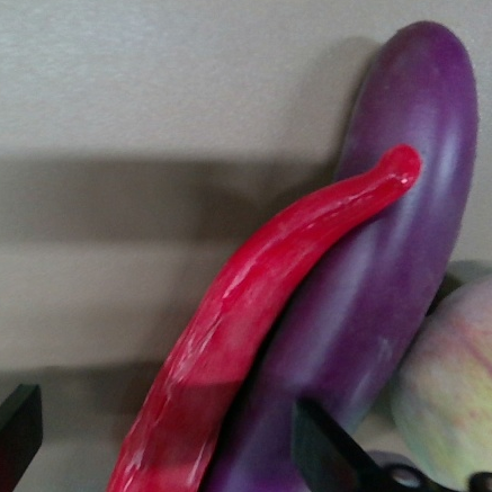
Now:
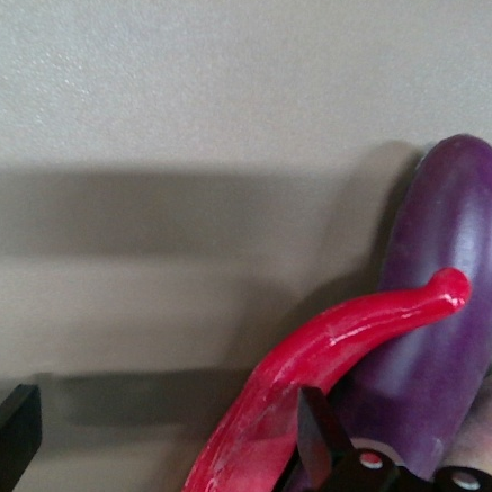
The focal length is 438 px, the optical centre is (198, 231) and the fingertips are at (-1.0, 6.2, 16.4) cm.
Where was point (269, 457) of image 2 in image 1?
[225, 370]
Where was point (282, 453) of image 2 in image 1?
[238, 365]
